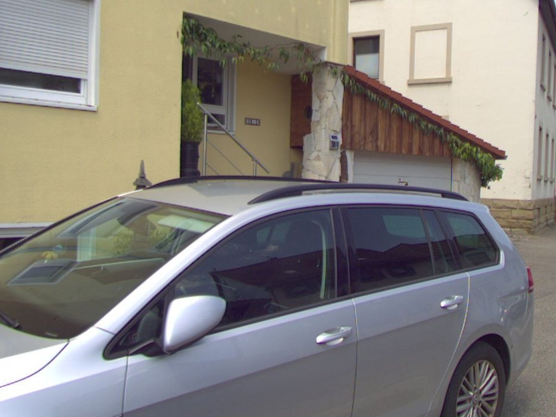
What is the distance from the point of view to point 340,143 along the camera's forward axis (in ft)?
31.5

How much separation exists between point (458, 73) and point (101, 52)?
1410 cm

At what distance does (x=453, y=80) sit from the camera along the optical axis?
1854 centimetres

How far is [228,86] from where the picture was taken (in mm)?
9962

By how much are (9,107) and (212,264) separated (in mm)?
3814

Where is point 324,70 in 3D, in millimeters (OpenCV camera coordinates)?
(755, -2158, 9458)

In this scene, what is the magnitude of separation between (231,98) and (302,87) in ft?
4.50

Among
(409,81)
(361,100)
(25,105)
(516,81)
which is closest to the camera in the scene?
(25,105)

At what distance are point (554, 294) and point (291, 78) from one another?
562cm

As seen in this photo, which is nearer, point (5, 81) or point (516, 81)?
point (5, 81)

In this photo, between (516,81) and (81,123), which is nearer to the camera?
(81,123)

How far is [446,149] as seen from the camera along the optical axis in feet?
39.7

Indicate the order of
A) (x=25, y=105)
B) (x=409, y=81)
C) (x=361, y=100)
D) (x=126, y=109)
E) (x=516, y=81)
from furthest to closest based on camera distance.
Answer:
1. (x=409, y=81)
2. (x=516, y=81)
3. (x=361, y=100)
4. (x=126, y=109)
5. (x=25, y=105)

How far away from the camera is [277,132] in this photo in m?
10.6

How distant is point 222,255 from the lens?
12.3 feet

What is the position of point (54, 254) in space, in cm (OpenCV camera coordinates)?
(-100, 19, 266)

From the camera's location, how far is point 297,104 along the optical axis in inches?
416

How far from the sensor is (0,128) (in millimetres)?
6328

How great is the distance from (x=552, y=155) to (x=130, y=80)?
764 inches

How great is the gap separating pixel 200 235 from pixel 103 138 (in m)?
5.11

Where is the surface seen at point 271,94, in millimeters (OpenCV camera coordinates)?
(-111, -1946, 10419)

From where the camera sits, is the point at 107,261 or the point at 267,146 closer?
the point at 107,261

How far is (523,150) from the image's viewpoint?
17626mm
